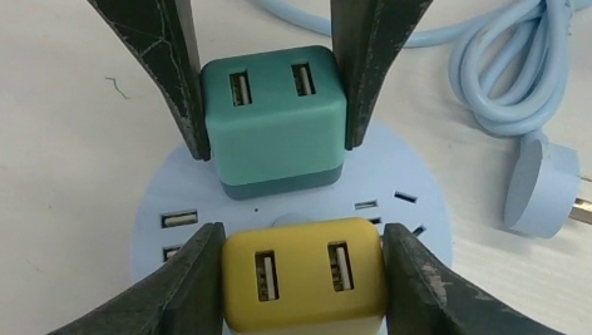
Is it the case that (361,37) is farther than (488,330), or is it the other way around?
(361,37)

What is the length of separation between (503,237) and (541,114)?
2.18 inches

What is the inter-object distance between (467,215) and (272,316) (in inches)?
4.78

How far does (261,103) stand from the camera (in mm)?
148

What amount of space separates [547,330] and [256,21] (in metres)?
0.222

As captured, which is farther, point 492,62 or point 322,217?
point 492,62

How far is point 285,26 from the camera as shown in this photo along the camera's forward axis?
0.269 m

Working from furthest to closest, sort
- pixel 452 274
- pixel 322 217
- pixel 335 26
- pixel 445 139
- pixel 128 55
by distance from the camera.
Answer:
pixel 128 55 > pixel 445 139 > pixel 322 217 > pixel 335 26 > pixel 452 274

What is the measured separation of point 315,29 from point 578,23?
137mm

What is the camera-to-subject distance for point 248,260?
130mm

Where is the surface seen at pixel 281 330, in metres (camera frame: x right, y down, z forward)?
(-0.003, 0.038, 0.127)

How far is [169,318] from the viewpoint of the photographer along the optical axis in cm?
8.5

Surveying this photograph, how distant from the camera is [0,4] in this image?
0.896 feet

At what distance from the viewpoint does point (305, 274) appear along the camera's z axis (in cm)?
12.9

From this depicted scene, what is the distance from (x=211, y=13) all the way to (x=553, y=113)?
0.552 ft

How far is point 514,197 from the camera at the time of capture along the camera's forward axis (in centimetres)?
20.9

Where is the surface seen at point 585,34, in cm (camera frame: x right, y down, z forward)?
(14.8, -6.8, 27.0)

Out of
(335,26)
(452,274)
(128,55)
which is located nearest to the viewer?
(452,274)

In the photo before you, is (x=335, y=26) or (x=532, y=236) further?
(x=532, y=236)

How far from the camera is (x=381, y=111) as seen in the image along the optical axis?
244 mm

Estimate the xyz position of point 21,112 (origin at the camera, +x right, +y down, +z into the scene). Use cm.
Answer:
(-12.0, -2.4, 24.1)

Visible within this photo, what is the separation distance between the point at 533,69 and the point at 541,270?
3.53 inches

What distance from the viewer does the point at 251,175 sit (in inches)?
6.51
